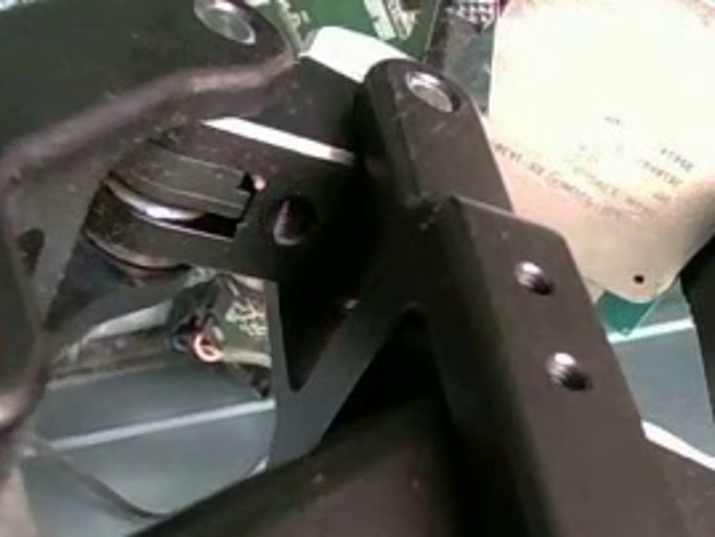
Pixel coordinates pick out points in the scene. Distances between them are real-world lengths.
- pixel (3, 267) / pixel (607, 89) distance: 92 millimeters
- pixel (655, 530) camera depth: 71 millimeters
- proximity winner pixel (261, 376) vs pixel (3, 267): pixel (3, 267)
